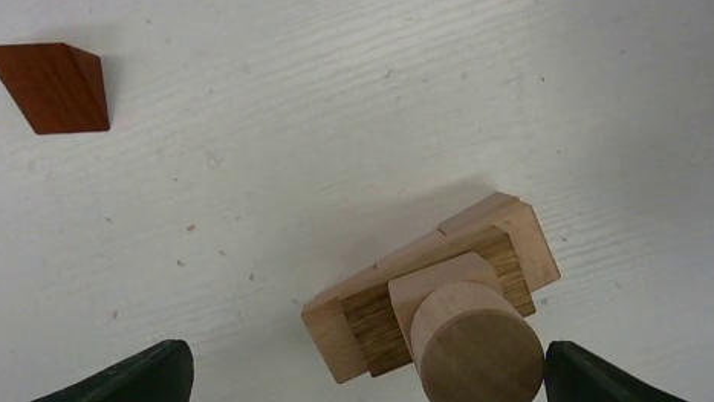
[request] Sweeping your eyes across the image from right to left, which do you reach first, the round wooden cylinder at pixel (477, 359) or the dark reddish-brown block at pixel (46, 86)?
[reply] the round wooden cylinder
[request] Seen from the reverse side of a transparent slide of this photo, which side of the round wooden cylinder at pixel (477, 359) is the dark reddish-brown block at pixel (46, 86) on: right or left?
[reply] right
[request] If the camera may only move in a straight line, which of the round wooden cylinder at pixel (477, 359) or the dark reddish-brown block at pixel (46, 86) is the longer trip to bump?
[reply] the dark reddish-brown block
